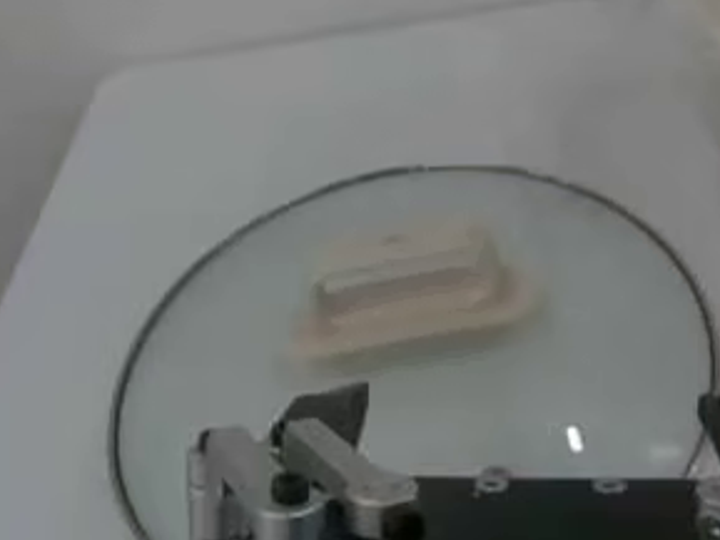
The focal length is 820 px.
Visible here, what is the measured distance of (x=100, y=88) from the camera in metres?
0.657

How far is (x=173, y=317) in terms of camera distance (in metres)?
0.447

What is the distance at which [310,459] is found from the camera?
170 mm

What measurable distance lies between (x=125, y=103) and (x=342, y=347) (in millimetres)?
349

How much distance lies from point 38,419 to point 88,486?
5.5cm

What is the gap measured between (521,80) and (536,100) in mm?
29

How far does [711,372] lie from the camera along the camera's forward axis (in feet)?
1.170

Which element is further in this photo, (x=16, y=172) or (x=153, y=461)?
(x=16, y=172)

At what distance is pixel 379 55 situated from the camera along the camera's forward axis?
0.627 m

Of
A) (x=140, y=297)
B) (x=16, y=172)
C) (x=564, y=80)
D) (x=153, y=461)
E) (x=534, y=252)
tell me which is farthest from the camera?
(x=16, y=172)

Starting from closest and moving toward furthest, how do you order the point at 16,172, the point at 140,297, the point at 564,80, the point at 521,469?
the point at 521,469
the point at 140,297
the point at 564,80
the point at 16,172

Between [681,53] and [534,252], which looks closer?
[534,252]

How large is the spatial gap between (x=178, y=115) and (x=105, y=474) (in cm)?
29.5

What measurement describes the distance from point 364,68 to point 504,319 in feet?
1.021

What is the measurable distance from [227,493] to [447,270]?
204mm

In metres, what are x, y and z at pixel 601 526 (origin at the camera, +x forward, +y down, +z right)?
(0.147, 0.046, 0.044)

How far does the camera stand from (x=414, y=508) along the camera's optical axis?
15.3cm

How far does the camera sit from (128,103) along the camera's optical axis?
2.078 ft

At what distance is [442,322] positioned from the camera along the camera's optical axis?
0.369 metres

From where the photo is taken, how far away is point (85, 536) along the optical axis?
1.204ft

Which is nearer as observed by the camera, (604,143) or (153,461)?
(153,461)

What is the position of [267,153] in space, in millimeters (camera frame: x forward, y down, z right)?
(552, -78, -58)

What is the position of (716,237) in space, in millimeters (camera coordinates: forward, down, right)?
(424, -17, 195)
